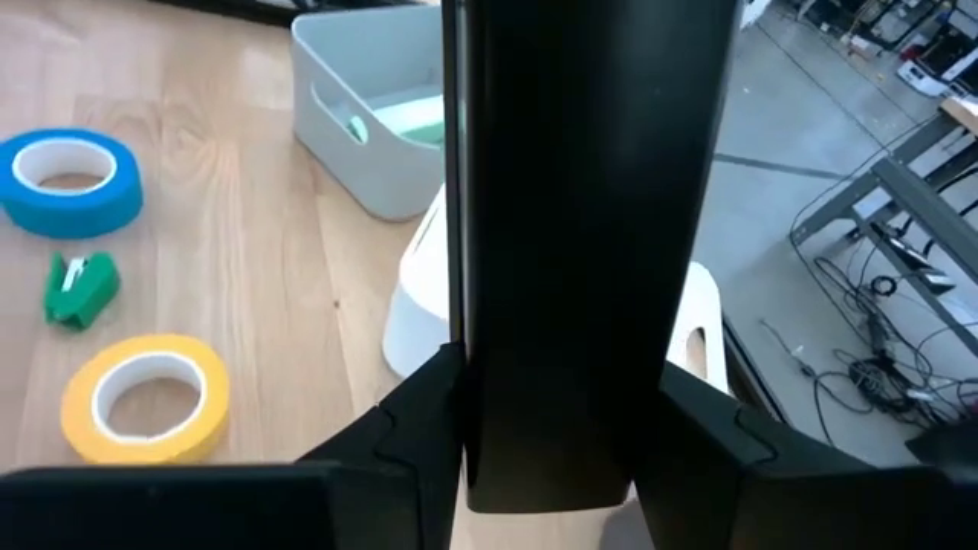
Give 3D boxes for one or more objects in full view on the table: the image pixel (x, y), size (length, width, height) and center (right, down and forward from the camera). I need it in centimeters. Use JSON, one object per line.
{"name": "green plastic clip", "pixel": [78, 289], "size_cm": [3.5, 2.6, 1.5], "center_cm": [-20.2, 0.8, 24.6]}

